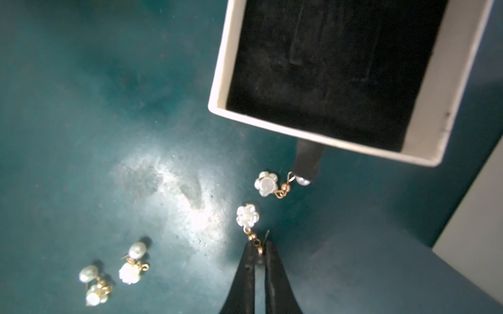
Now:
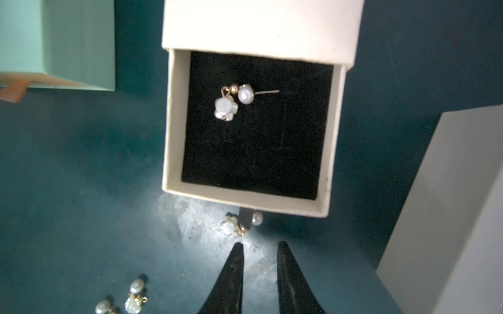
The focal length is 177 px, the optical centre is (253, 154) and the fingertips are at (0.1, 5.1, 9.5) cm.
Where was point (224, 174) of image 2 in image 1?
[286, 106]
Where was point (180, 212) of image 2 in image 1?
[203, 163]
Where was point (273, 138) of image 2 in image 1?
[357, 66]
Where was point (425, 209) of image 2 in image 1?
out of view
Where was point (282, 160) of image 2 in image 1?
[365, 98]
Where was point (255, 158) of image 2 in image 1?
[329, 90]
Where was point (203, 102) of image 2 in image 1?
[268, 2]
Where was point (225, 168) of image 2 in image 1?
[288, 99]
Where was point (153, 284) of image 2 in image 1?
[158, 250]
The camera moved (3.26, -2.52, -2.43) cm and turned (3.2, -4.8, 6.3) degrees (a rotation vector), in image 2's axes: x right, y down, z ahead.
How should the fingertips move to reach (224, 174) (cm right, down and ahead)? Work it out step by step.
In image 1: (286, 106)
Lens distortion: small
Without the rotation = (286, 106) rotated by (-3.2, 4.8, -6.3) degrees = (296, 112)
Shift in x = 296 - 224 = 72 px
Pixels from centre = 296 - 253 = 43 px
Depth = (focal length * move right - pixels from centre * move ahead) / shift = (177 * 3.26 - 43 * (-2.43)) / 72 = (577.02 - (-104.49)) / 72 = 681.51 / 72 = 9.5 cm
Right of the camera = (x - centre x) * depth / focal length = (224 - 253) * 9.5 / 177 = -1.6 cm
Down from the camera = (y - centre y) * depth / focal length = (174 - 154) * 9.5 / 177 = 1.1 cm
Offset = (right, down, depth) - fingertips = (-1.6, 1.1, 9.5) - (0.1, 5.1, 9.5) = (-1.7, -4.0, 0.0) cm
Between the fingers? no
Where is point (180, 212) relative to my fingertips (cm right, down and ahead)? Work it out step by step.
In image 1: (203, 163)
Lens distortion: small
Without the rotation = (203, 163) rotated by (-3.2, 4.8, -6.3) degrees = (220, 177)
Shift in x = 220 - 180 = 40 px
Pixels from centre = 220 - 253 = -33 px
Depth = (focal length * move right - pixels from centre * move ahead) / shift = (177 * 3.26 - (-33) * (-2.43)) / 40 = (577.02 - 80.19) / 40 = 496.83 / 40 = 12.4 cm
Right of the camera: about -5.1 cm
Down from the camera: about 3.8 cm
Offset = (right, down, depth) - fingertips = (-5.1, 3.8, 12.4) - (0.1, 5.1, 9.5) = (-5.2, -1.3, 2.9) cm
Between the fingers? no
